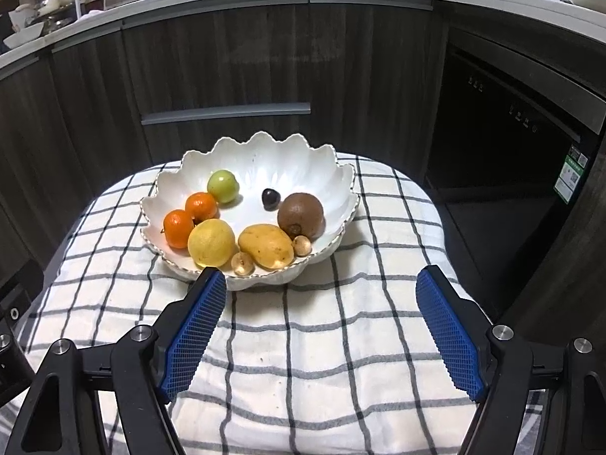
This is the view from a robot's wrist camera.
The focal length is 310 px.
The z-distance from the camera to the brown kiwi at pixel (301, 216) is three hundred sixty-eight millimetres.
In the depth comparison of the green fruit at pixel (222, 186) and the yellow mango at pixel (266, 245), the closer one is the yellow mango.
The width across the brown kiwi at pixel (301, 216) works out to sixty-one millimetres.
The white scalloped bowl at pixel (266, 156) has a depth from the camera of five hundred one millimetres.
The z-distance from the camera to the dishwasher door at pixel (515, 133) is five hundred sixteen millimetres.
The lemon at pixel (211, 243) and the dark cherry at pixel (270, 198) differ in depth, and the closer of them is the lemon.
